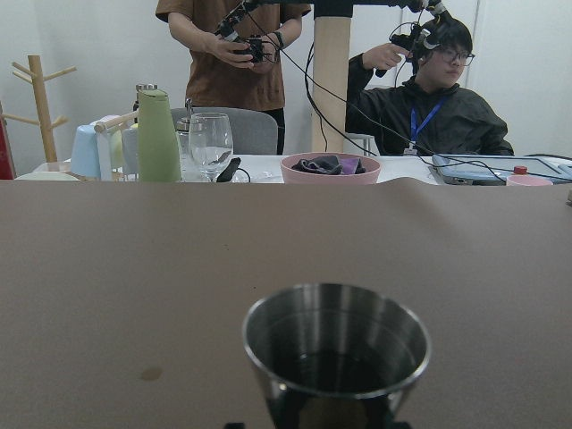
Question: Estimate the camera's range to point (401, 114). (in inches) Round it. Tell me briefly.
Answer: I'd estimate 61 in.

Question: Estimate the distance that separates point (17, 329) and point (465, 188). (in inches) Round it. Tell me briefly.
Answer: 23 in or so.

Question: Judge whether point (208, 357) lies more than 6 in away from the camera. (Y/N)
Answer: Y.

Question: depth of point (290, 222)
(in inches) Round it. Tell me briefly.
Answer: Looks like 19 in.

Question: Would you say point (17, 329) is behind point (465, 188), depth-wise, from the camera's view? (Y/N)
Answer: N.

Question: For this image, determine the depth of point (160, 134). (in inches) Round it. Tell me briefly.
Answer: 27 in from the camera.

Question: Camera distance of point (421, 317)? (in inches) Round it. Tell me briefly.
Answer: 12 in, roughly.

